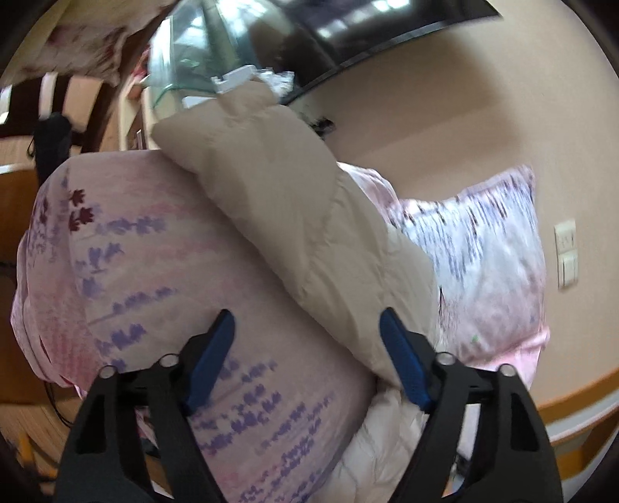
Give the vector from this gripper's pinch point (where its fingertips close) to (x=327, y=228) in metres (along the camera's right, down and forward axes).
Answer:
(0.015, -0.054, 0.047)

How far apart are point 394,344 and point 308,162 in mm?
139

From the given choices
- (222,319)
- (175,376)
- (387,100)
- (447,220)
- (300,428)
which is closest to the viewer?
(175,376)

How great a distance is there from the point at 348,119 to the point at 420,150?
0.729 ft

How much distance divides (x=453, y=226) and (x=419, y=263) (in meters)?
0.229

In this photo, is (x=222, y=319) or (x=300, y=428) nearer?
(x=222, y=319)

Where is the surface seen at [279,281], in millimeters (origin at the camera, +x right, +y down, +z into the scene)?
(-20, 19, 159)

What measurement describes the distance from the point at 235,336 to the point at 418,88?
2.267 ft

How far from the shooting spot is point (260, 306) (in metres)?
0.140

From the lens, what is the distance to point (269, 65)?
500mm

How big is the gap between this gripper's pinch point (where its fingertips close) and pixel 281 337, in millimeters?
26

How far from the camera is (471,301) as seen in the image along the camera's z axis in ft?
1.381

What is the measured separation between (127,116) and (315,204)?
85.8cm

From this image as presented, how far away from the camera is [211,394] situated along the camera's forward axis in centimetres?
8.8

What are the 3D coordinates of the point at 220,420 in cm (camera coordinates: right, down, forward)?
(-4.1, 7.8, 8.6)

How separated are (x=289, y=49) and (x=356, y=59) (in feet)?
0.683

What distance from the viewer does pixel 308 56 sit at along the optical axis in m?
0.450

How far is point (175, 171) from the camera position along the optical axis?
114 millimetres

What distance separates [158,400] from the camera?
0.052 m

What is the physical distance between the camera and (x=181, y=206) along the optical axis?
4.51 inches

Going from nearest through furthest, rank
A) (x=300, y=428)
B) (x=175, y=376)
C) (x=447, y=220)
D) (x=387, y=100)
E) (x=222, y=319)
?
(x=175, y=376)
(x=222, y=319)
(x=300, y=428)
(x=447, y=220)
(x=387, y=100)

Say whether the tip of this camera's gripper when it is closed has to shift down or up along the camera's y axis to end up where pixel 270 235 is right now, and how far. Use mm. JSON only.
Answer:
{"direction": "up", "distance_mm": 44}

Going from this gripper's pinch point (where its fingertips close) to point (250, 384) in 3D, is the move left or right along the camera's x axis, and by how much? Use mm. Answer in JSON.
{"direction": "left", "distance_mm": 30}

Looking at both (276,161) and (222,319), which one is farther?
(276,161)

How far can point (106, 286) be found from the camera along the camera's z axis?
7.3 centimetres

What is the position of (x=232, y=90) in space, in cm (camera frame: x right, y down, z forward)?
(-5.2, -11.1, 12.8)

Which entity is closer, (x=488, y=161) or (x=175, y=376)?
(x=175, y=376)
